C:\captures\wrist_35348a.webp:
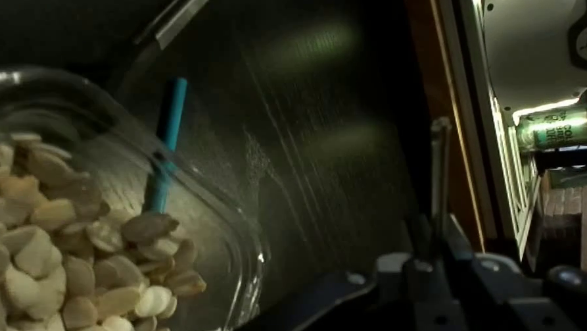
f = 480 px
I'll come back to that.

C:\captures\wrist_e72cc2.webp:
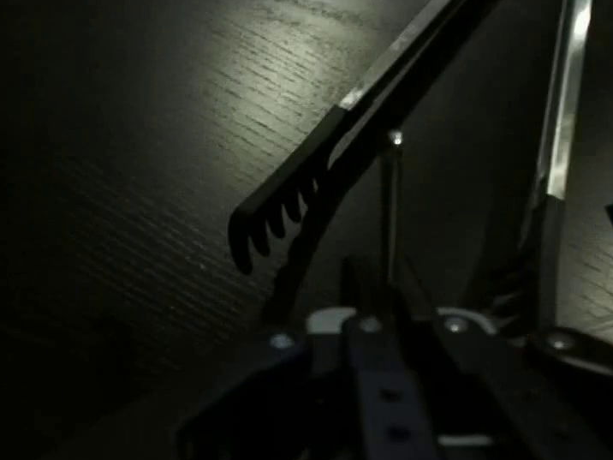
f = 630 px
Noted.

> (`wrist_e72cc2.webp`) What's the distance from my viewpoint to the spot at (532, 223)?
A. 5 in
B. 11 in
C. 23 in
B. 11 in
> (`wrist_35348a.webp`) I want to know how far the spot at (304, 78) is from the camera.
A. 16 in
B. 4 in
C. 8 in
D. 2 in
A. 16 in
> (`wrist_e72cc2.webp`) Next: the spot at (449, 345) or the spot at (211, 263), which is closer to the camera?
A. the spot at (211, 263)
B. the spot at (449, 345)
B. the spot at (449, 345)
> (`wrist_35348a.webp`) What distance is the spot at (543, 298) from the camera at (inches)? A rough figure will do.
4 in
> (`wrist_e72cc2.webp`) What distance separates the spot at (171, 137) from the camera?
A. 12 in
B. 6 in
A. 12 in
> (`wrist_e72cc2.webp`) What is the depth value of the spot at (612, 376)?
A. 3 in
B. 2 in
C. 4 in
C. 4 in
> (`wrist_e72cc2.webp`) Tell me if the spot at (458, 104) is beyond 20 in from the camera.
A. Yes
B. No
B. No
